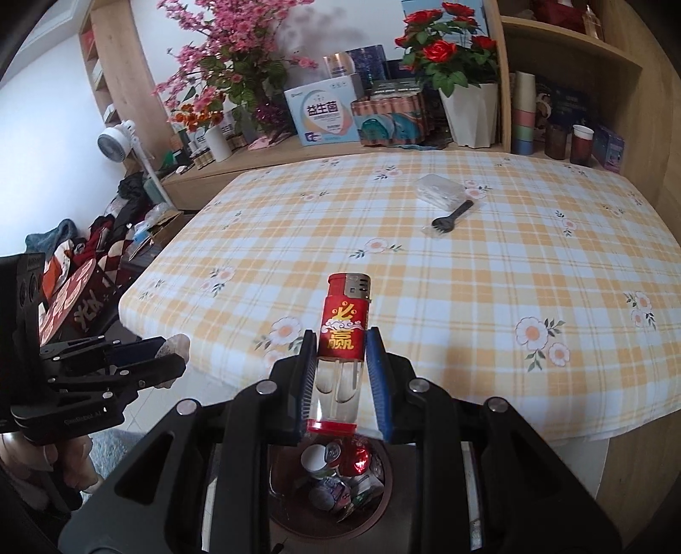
(1) What's the z-distance of the worktop located at (468, 298) from the camera?
Solution: I'd say 26.1 centimetres.
(2) How much more distant than the lighter located at (342, 341) is the white vase located at (468, 114)?
Solution: Around 40.1 centimetres, I think.
(3) Estimate the true distance between the bin located at (332, 477) and the black spork located at (449, 220).
Solution: Somewhere around 57.7 centimetres.
(4) Is it the spot at (364, 264) or the puck located at (174, 343) that's closer to the camera?
Solution: The puck located at (174, 343) is nearer.
(5) Which would the camera see as farther away: the black spork located at (449, 220) or the bin located at (332, 477)?
Solution: The bin, it's more distant.
(6) Estimate depth: the spot at (281, 313).
Solution: That's 31.1 centimetres.
